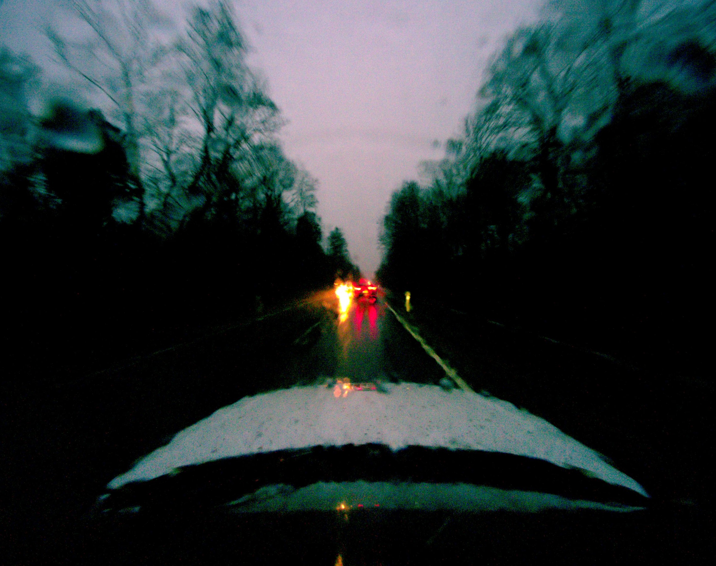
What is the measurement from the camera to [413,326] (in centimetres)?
864

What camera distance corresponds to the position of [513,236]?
16.3m

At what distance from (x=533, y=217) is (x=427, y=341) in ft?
41.7

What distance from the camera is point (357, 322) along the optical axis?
20792 mm

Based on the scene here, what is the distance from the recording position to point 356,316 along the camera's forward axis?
20.9m

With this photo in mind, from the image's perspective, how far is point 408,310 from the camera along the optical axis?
14995 mm

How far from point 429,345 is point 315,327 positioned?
4543 millimetres

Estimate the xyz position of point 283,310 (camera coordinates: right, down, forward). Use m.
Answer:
(-5.13, 1.85, 17.24)

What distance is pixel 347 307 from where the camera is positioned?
20827mm

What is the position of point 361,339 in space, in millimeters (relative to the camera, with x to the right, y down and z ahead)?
(-35, 1551, 7240)

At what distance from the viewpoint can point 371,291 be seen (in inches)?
827

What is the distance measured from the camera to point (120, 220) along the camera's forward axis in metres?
18.5

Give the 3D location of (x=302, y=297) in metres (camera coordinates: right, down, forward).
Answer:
(-9.29, 2.43, 41.37)

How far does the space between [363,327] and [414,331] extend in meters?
12.8

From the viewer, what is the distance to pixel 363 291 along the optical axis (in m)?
21.0
